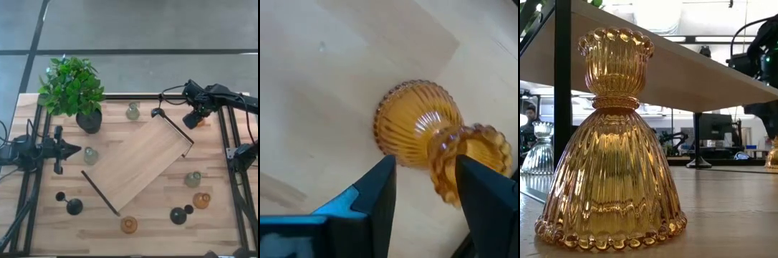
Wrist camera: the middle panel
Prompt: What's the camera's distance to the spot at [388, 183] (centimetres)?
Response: About 8.0 centimetres.

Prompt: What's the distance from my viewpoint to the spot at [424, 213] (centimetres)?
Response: About 21.0 centimetres.

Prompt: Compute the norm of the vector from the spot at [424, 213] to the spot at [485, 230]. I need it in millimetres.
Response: About 140 millimetres.

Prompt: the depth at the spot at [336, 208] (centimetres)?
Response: About 6.2 centimetres.

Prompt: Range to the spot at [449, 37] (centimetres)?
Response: About 17.7 centimetres.

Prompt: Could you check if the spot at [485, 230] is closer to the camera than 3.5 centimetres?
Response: No.

